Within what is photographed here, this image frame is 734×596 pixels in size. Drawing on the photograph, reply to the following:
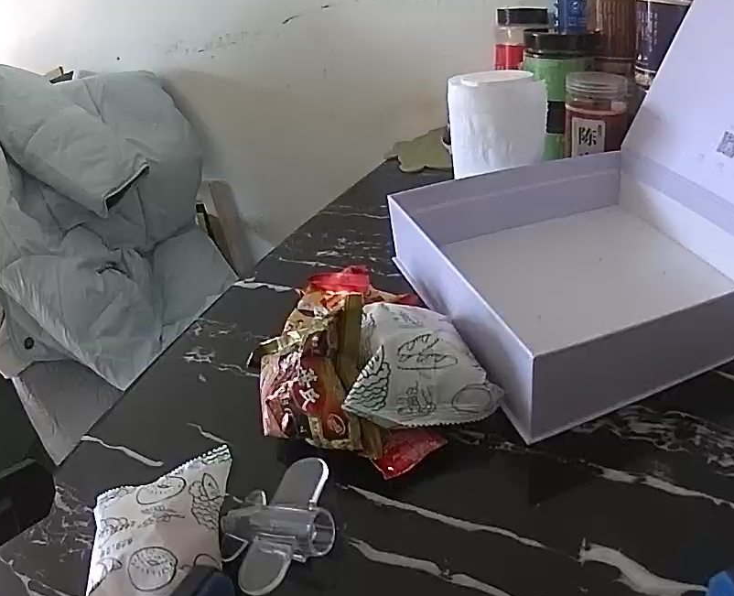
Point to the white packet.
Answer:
[151,550]

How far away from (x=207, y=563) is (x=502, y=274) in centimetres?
29.1

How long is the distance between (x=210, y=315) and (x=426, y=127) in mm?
459

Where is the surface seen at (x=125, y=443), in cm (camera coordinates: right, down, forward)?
(-16.5, 8.9, 34.5)

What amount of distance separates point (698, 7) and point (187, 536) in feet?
1.80

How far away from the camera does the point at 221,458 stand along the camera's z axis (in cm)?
28.4

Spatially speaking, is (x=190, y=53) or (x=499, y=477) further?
(x=190, y=53)

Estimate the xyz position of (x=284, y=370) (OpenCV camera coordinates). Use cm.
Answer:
(-4.6, 3.8, 30.6)

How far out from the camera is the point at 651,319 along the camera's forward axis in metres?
0.26

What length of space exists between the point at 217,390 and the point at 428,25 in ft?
1.84

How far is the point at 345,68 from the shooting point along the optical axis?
786mm

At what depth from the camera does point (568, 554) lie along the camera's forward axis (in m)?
0.22

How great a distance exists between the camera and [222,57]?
2.878 ft

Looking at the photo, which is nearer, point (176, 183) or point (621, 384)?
point (621, 384)

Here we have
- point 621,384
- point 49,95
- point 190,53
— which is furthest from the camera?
point 190,53

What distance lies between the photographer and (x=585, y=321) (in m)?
0.35

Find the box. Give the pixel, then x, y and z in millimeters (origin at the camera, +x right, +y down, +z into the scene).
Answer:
[595,285], at (163, -13, 385)

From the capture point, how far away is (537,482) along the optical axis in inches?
10.19

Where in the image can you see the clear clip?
(284, 523)

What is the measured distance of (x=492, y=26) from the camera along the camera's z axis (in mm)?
649
